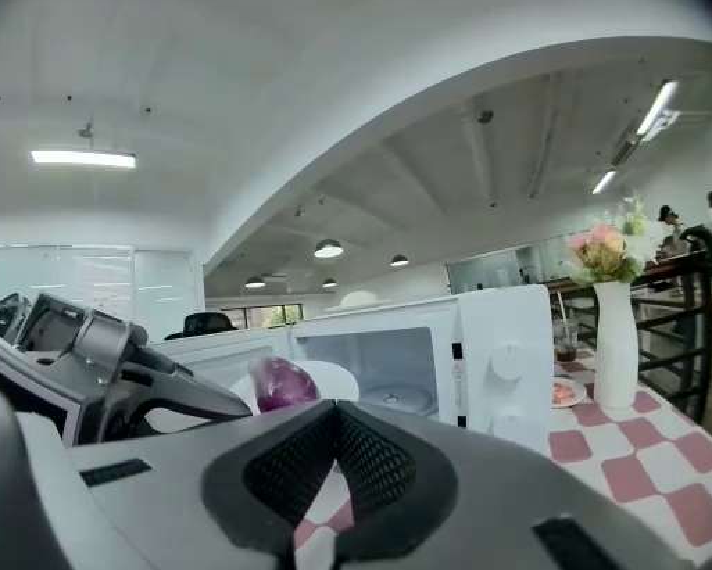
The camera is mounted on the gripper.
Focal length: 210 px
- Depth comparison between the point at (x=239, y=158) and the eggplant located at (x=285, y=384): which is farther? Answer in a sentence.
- Between the point at (x=239, y=158) and the eggplant located at (x=285, y=384), the one lying at greater depth is the point at (x=239, y=158).
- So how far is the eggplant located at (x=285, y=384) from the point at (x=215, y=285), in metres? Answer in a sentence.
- Measured in 3D, the distance from the eggplant located at (x=285, y=384) to the point at (x=215, y=285) is 5.7m.
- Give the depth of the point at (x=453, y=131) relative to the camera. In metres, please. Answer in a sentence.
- The point at (x=453, y=131) has a depth from the camera of 2.6m.
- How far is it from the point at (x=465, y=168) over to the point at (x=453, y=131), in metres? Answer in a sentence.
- The segment joining the point at (x=465, y=168) and the point at (x=453, y=131) has a length of 1.0m.
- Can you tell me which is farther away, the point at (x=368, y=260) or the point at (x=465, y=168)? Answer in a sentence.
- Of the point at (x=368, y=260) and the point at (x=465, y=168), the one with the larger depth is the point at (x=368, y=260).
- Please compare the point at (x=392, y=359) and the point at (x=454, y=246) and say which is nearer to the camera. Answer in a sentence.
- Between the point at (x=392, y=359) and the point at (x=454, y=246), the one that comes first in depth is the point at (x=392, y=359).
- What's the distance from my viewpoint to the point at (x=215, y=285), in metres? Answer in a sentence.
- From the lens, the point at (x=215, y=285) is about 4.6m away.
